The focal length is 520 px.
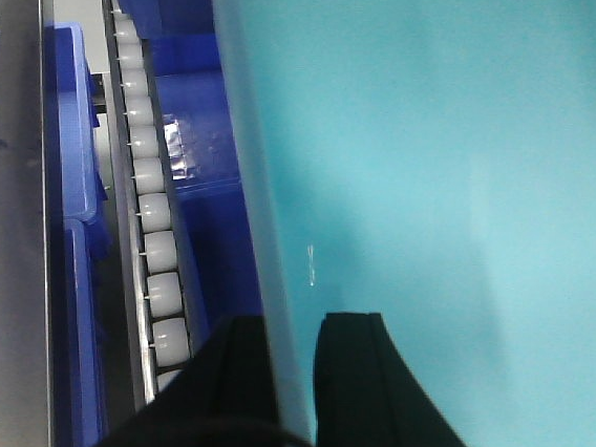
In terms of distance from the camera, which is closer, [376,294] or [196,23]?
[376,294]

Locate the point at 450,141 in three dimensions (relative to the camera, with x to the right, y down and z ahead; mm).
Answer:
(60, -32, 204)

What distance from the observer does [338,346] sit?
0.096 m

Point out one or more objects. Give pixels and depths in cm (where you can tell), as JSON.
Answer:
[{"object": "light-blue bin", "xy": [441, 182], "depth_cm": 20.3}, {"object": "thin black cable", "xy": [295, 440]}, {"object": "roller track", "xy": [149, 213], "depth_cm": 43.0}]

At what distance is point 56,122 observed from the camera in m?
0.422

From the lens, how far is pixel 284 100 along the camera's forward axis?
8.31 inches

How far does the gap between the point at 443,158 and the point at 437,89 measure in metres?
0.028

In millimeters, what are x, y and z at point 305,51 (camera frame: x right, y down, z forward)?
(3, -71, 212)

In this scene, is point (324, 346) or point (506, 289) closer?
point (324, 346)

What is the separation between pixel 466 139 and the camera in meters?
0.203

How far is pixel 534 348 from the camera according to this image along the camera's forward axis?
0.198m

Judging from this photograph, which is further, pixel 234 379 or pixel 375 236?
pixel 375 236

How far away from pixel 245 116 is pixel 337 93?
81mm

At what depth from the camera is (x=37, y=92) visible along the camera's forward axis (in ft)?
1.360

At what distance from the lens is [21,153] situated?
0.374 metres

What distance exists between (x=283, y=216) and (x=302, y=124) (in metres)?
0.039

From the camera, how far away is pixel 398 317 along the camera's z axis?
0.198 m

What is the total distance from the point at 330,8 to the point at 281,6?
0.067ft
